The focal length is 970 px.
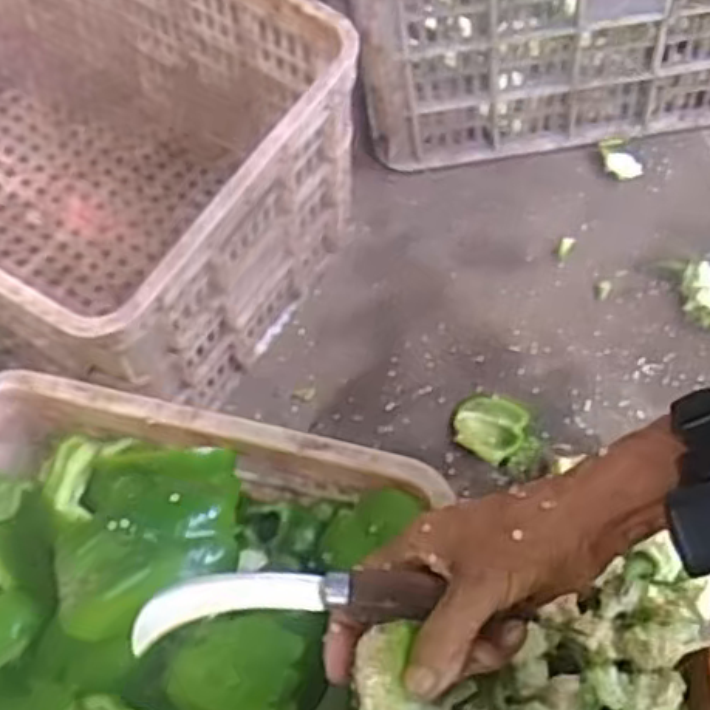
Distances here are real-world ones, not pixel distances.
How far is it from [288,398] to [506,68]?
1.463ft

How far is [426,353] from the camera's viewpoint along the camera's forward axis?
41.33 inches

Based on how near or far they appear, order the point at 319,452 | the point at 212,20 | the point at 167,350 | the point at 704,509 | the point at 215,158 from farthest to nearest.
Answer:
the point at 215,158, the point at 212,20, the point at 167,350, the point at 319,452, the point at 704,509

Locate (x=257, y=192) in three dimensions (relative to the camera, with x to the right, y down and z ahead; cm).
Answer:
(-8.1, -13.8, 83.1)

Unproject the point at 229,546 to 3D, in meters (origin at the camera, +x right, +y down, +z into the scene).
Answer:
(-0.073, 0.114, 0.583)

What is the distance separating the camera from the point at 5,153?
1196 millimetres

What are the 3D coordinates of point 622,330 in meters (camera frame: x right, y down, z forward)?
(0.294, -0.027, 1.033)

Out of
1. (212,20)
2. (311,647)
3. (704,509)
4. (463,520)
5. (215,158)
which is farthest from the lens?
(215,158)

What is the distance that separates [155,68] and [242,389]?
1.329 ft

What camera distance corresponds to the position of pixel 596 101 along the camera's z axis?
1111 mm

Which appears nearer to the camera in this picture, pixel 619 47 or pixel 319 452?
pixel 319 452

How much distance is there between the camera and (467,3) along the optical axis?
0.985 meters

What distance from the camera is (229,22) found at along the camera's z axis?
3.242 ft

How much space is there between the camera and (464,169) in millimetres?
1181

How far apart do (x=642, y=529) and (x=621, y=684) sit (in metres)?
0.402

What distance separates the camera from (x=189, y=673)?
1.831 feet

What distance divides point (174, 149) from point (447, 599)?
2.954ft

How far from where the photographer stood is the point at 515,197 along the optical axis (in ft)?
3.727

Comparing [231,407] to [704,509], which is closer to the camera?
[704,509]

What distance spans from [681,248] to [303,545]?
62.7cm

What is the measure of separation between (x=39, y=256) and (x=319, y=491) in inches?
22.43

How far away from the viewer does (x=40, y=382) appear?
706 millimetres

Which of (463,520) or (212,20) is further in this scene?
(212,20)
